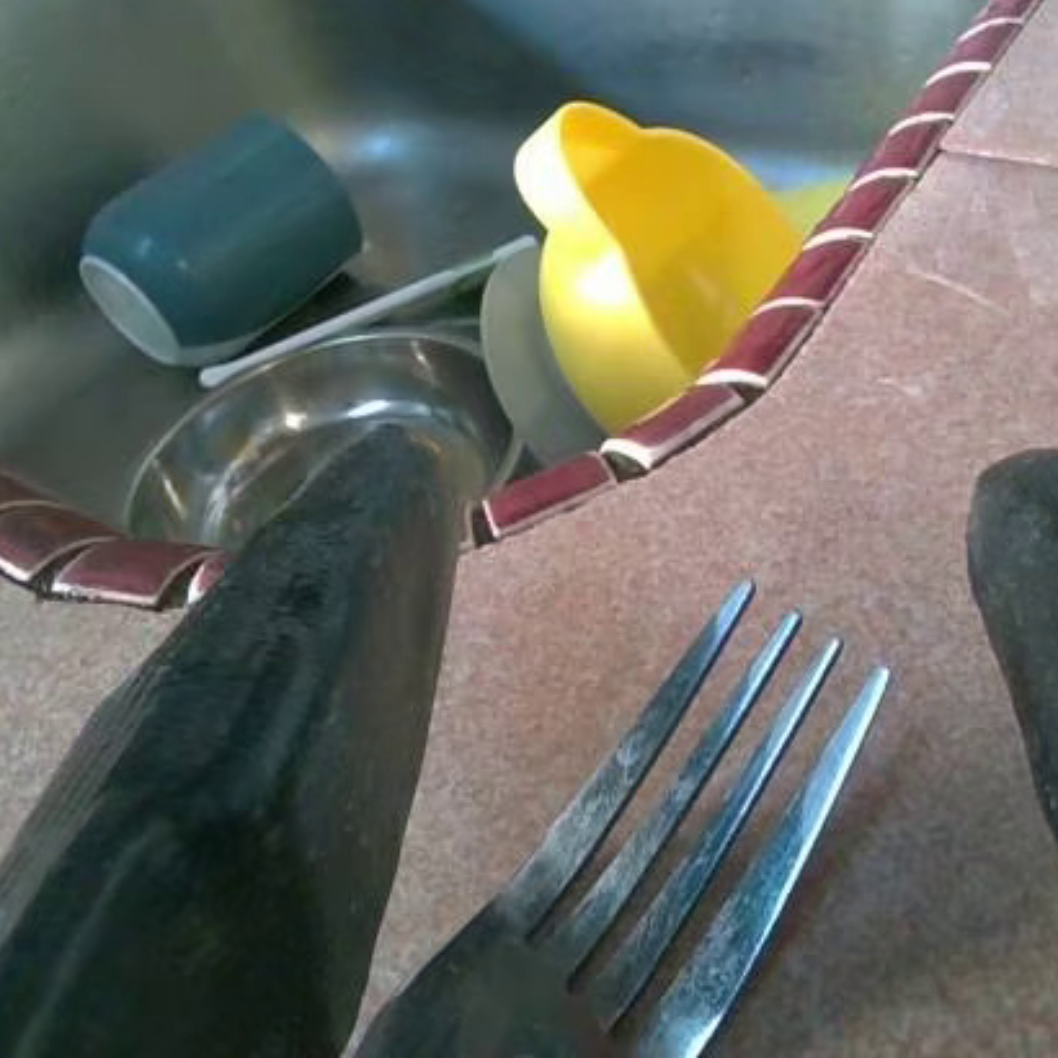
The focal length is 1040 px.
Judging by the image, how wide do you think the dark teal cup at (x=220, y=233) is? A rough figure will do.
8 centimeters or so.

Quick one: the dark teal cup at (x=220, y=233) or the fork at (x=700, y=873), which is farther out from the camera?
The dark teal cup is the more distant one.

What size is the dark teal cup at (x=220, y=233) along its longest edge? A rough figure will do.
11 centimeters end to end.

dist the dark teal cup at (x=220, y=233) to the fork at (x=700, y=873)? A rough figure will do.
The distance is about 38 centimeters.

